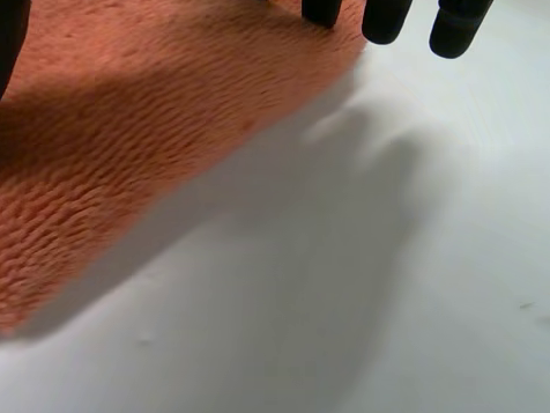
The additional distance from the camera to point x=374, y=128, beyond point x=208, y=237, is 0.07m.
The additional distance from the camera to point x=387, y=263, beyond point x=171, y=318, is 0.03m.
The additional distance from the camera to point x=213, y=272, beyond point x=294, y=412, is 0.02m.
